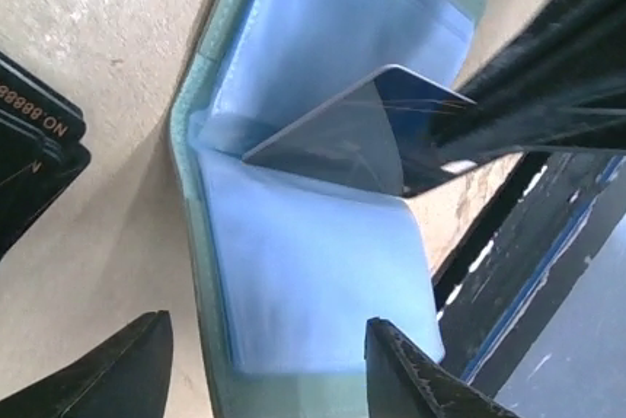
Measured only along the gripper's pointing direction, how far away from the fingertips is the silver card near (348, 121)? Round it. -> 5 centimetres
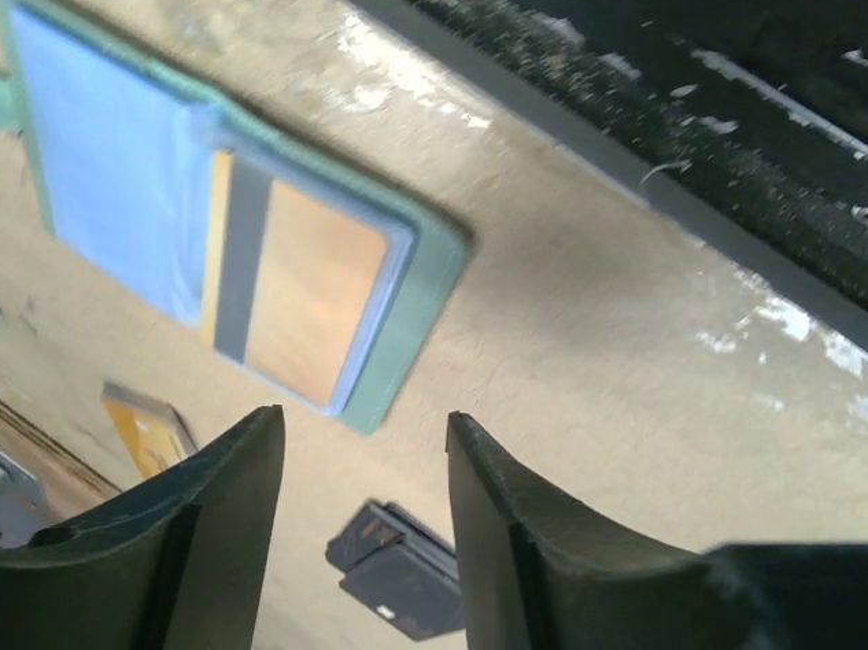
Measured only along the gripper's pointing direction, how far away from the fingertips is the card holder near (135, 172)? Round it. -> 8 centimetres
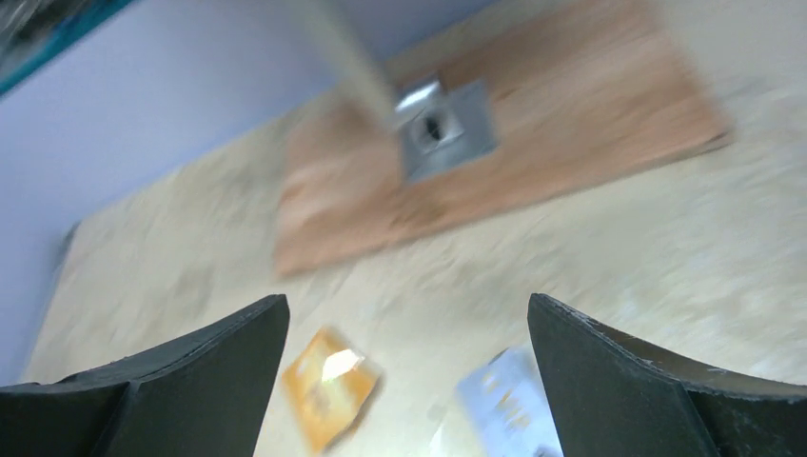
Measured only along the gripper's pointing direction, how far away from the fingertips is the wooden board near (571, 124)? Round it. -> 24 centimetres
